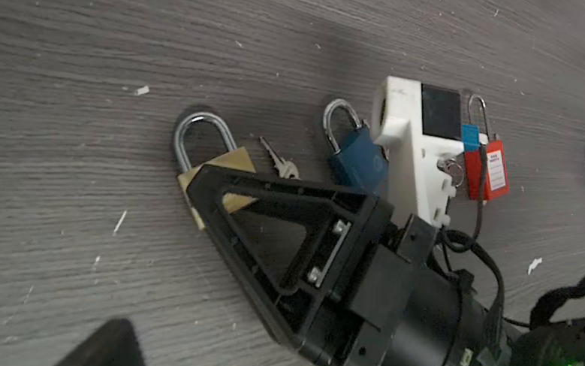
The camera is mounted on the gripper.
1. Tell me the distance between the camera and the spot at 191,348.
278 millimeters
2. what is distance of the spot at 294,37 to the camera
318 millimeters
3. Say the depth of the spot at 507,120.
493 millimeters
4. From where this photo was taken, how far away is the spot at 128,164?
256 millimeters
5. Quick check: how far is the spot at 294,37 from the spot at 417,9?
144 millimeters
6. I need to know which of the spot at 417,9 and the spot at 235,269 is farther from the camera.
The spot at 417,9
